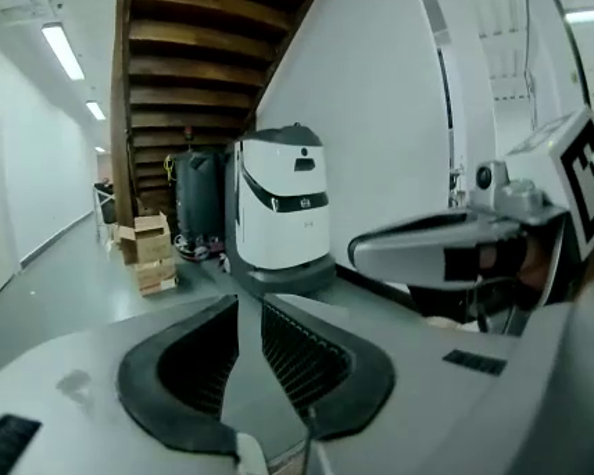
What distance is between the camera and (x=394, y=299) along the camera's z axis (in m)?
1.35

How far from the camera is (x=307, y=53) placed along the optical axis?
1.29m

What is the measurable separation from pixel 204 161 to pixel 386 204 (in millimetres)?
1491

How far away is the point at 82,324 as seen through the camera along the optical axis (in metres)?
0.81

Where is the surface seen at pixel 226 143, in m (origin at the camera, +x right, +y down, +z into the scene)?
(-0.764, -1.049, 2.095)

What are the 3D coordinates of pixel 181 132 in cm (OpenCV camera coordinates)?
(-116.4, -106.1, 173.5)

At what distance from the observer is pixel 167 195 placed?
2539 millimetres

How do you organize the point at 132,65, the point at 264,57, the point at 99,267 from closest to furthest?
the point at 132,65 → the point at 264,57 → the point at 99,267

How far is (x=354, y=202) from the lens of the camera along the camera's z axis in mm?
1398

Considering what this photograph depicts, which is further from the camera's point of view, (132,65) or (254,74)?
(254,74)

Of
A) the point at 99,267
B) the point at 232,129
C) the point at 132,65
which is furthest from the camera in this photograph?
the point at 232,129

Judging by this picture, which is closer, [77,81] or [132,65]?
[132,65]

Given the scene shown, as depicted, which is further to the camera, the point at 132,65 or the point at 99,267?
the point at 99,267

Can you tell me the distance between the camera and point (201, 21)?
33.20 inches

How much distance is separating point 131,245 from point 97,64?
8.660 feet

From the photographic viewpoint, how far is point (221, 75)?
1.29 m

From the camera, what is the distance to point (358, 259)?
13.6 cm

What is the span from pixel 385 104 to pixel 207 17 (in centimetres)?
129.9

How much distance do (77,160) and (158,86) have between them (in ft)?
10.39

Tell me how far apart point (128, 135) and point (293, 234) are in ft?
5.57

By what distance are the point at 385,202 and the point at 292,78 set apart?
127.4 centimetres

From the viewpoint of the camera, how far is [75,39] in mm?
775

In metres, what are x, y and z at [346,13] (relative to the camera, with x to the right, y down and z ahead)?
(0.445, -1.458, 0.950)
